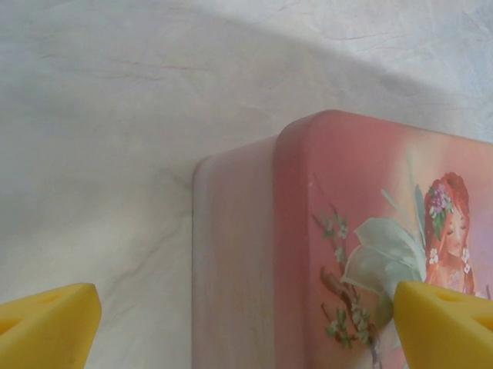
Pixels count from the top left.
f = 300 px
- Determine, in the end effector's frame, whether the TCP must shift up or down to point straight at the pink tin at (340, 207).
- Move the gripper up.
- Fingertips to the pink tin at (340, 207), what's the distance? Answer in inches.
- Looks like 1.6in.
